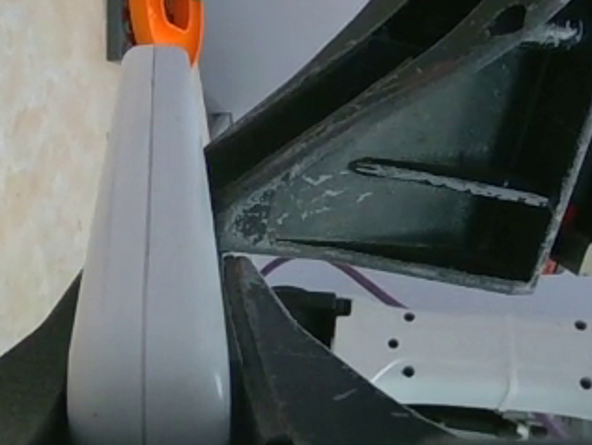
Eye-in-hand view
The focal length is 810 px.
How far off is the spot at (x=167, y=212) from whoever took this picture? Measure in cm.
10.6 cm

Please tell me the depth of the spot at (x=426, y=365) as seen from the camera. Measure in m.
0.519 m

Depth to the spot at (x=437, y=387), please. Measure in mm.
516 mm

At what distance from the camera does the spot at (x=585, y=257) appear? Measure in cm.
20.9 cm

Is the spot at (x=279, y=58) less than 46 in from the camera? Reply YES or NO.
YES

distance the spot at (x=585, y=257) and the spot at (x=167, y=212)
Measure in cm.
13.4 cm

